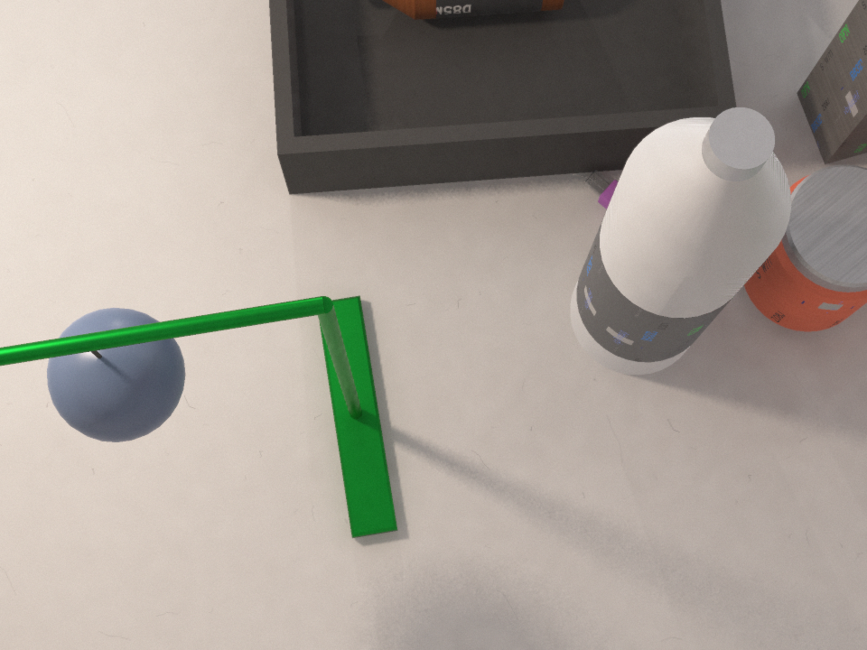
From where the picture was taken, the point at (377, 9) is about 934 millimeters away.
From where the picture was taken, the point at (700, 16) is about 870 millimeters away.
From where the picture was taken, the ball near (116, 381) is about 606 millimeters away.
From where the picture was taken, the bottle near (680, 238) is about 632 millimeters away.
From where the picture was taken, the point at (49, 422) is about 862 millimeters away.
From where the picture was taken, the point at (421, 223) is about 898 millimeters away.
